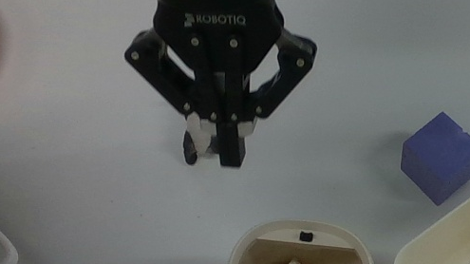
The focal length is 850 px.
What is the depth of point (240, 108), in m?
0.58
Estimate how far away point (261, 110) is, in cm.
57.6
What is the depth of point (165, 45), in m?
0.57
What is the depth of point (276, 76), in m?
0.56
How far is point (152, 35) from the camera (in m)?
0.56
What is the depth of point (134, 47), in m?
0.56
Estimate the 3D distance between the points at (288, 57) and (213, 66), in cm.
5.0
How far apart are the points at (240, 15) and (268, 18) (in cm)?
1.8
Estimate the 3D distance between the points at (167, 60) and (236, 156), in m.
0.08
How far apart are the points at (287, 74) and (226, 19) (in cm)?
5.3
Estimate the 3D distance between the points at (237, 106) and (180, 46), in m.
0.06
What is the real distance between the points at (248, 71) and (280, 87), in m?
0.02
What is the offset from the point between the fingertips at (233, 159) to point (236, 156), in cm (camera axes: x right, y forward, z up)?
0.5, -1.5, 0.1
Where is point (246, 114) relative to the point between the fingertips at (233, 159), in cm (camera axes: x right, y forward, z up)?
1.4, -3.2, 2.9
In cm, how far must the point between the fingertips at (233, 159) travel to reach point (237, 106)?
5.4
